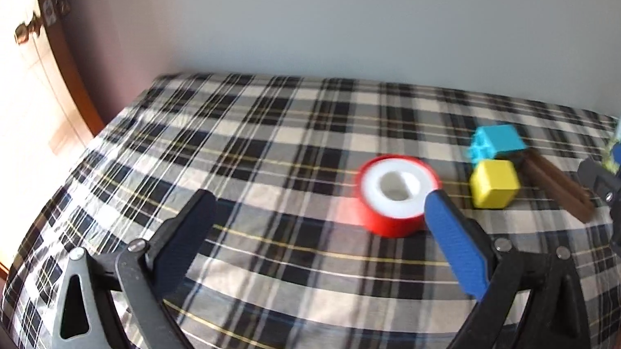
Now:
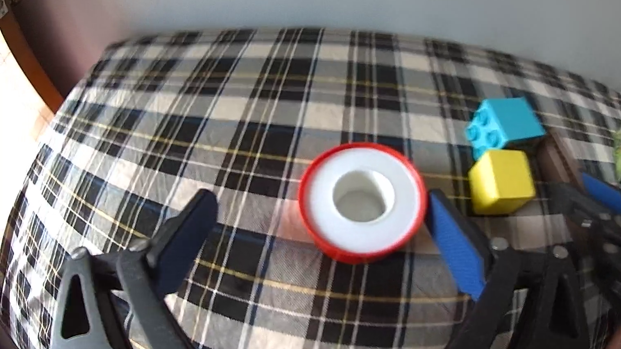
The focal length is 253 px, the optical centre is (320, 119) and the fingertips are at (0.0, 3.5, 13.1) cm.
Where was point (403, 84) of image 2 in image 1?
[420, 121]
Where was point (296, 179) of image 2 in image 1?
[347, 183]
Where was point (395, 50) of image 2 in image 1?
[414, 97]
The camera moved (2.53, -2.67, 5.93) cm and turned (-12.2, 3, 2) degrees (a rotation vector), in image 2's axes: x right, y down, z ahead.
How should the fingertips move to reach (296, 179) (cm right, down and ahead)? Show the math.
Match in image 1: (347, 183)
Lens distortion: small
Without the rotation = (347, 183) rotated by (12.2, -3, -2) degrees = (334, 127)
Disparity in y = 127 - 179 = -52 px
Pixels from centre = 127 - 119 = 8 px
Depth = (focal length × move down - pixels from centre × move ahead) / disparity = (253 × (-2.67) - 8 × 5.93) / (-52) = (-675.51 - 47.44) / (-52) = -722.95 / (-52) = 13.9 cm
Right of the camera = (x - centre x) × depth / focal length = (296 - 320) × 13.9 / 253 = -1.3 cm
Down from the camera = (y - centre y) × depth / focal length = (179 - 119) × 13.9 / 253 = 3.3 cm
From the fingertips = (right, down, depth) - fingertips = (-1.3, 3.3, 13.9) - (0.0, 3.5, 13.1) = (-1.3, -0.2, 0.8) cm
Between the fingers? maybe
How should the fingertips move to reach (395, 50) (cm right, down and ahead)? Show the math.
Match in image 1: (414, 97)
Lens distortion: too large to triangulate
Depth by eye ≈ 21.6 cm
Right of the camera ≈ 6.8 cm
Down from the camera ≈ -6.3 cm
From the fingertips = (right, down, depth) - fingertips = (6.8, -6.3, 21.6) - (0.0, 3.5, 13.1) = (6.8, -9.8, 8.5) cm
Between the fingers? no
